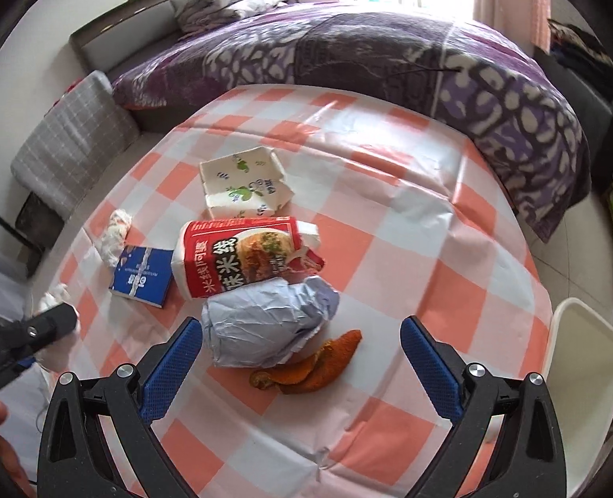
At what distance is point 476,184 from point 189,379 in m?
0.34

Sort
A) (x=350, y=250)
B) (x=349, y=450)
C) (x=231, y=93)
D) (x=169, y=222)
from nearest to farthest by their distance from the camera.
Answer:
(x=349, y=450)
(x=350, y=250)
(x=169, y=222)
(x=231, y=93)

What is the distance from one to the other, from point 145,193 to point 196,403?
0.28 metres

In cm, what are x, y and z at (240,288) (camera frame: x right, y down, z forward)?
(-4.1, 2.5, 14.8)

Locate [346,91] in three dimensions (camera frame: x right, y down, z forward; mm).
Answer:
(65, -253, 332)

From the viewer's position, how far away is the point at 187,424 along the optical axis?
0.14 metres

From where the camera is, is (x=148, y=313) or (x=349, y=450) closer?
(x=349, y=450)

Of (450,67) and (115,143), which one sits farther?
(115,143)

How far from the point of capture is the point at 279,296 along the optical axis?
140 mm

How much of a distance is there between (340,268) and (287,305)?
68mm

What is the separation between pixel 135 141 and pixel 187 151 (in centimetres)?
112.1

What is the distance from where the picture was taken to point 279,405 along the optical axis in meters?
0.15

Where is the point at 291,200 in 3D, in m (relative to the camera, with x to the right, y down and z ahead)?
(-0.014, -0.046, 0.232)

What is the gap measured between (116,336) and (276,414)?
0.613 feet

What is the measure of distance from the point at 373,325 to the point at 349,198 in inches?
4.49

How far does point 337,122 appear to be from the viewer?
0.28m

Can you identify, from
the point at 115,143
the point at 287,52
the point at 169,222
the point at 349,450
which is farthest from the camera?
the point at 115,143

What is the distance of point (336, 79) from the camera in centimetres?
34.6

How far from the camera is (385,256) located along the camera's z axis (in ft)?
0.61

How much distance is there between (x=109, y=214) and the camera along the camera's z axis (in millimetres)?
283

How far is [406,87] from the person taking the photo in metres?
0.29

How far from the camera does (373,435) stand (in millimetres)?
125

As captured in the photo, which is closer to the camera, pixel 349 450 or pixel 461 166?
pixel 349 450
